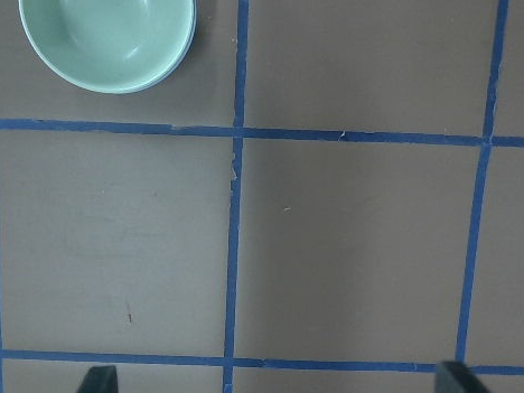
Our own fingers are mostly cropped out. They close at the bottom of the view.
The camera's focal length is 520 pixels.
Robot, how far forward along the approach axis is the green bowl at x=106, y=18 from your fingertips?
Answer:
approx. 33.2 centimetres
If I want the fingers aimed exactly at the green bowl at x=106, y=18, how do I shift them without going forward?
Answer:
left: 12.9 centimetres, then up: 17.6 centimetres
